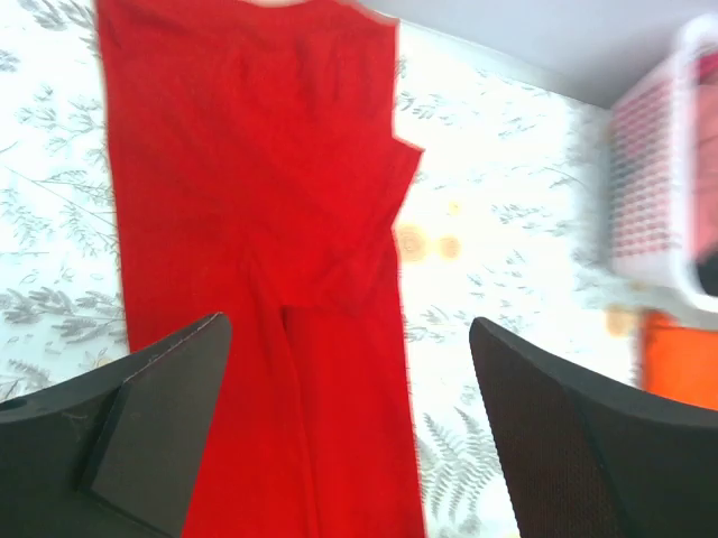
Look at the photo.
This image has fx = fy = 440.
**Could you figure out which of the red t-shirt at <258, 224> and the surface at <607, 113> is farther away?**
The surface at <607, 113>.

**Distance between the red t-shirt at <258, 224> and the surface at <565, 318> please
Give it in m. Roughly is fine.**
Approx. 0.33m.

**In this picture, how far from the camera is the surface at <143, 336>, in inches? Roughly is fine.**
Approx. 12in.

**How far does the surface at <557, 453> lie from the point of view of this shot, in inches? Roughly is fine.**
Approx. 3in.

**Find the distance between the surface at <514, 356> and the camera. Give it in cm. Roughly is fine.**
Approx. 11cm.

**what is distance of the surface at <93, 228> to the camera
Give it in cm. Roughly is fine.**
Approx. 30cm.

